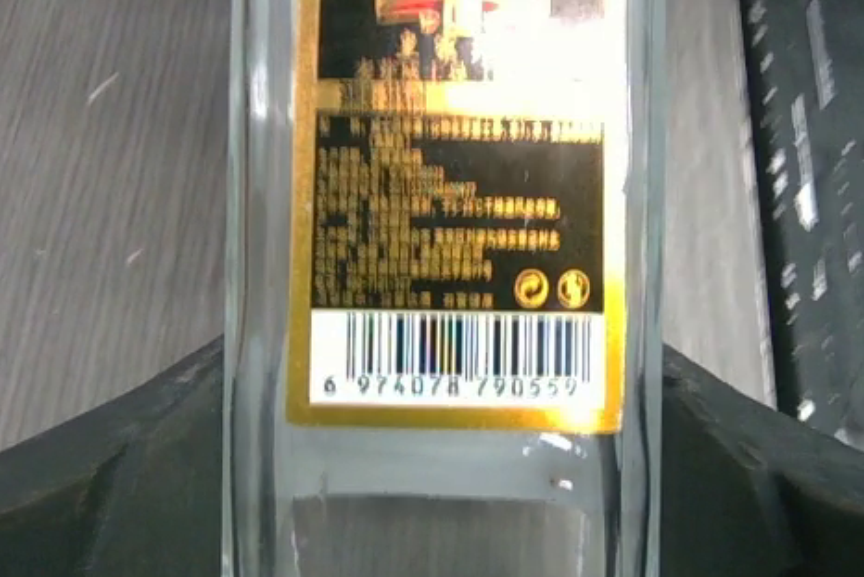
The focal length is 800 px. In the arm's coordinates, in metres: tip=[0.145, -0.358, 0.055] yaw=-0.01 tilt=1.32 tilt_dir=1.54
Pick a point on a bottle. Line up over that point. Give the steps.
Bottle: at (447, 184)
Going straight down, the gripper lands at: (442, 349)
Gap right in the picture ≈ -0.003 m
Gap up in the picture ≈ 0.006 m
Picture right, in the arm's axes = (cos(yaw), sin(yaw)) = (cos(-0.01), sin(-0.01)) = (1.000, -0.010)
Picture up, in the arm's axes = (-sin(yaw), cos(yaw)) = (0.010, 1.000)
Move = gap right × picture right + gap up × picture up = -0.003 × (1.000, -0.010) + 0.006 × (0.010, 1.000) = (-0.003, 0.006) m
Target = tip + move = (0.145, -0.358) + (-0.003, 0.006) = (0.142, -0.352) m
Distance to move = √((-0.003)² + 0.006²) = 0.007 m
Lined up before moving (within 0.02 m)? 0.007 < 0.02, so yes
